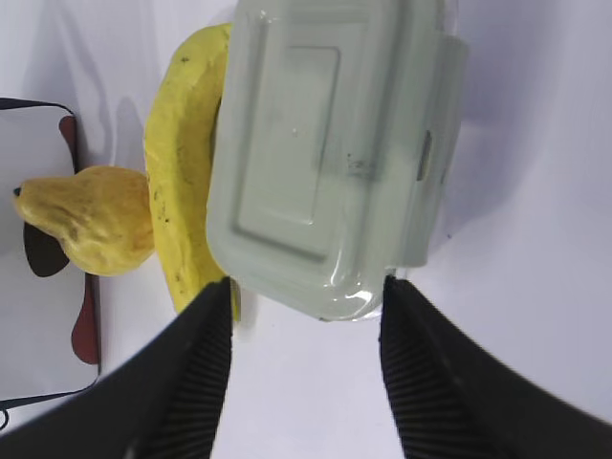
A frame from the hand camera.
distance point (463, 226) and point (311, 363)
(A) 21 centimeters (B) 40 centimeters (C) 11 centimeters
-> C
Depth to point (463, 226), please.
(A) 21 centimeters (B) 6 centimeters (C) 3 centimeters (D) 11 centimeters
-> A
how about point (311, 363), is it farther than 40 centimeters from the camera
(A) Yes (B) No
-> B
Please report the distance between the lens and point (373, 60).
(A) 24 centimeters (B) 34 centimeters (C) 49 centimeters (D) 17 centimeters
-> D
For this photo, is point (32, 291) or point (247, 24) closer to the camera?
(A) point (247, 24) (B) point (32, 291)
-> A
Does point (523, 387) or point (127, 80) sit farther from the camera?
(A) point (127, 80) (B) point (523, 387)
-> A
